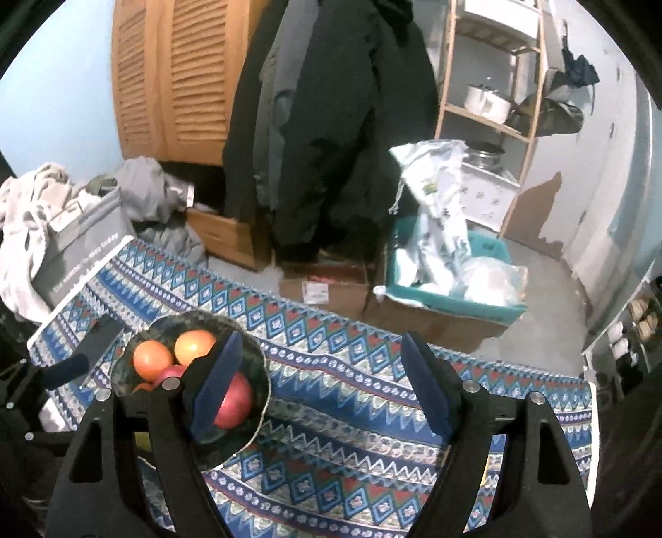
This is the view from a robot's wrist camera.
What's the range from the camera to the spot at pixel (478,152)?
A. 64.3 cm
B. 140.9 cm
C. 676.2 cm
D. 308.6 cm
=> A
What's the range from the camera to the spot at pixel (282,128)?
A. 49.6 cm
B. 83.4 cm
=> A
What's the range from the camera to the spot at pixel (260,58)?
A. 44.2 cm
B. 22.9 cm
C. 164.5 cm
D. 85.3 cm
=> A
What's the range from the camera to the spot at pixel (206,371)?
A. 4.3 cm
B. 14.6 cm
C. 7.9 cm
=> C
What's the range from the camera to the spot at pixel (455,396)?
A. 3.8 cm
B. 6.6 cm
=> B
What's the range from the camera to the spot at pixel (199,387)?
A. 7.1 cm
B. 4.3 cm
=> A
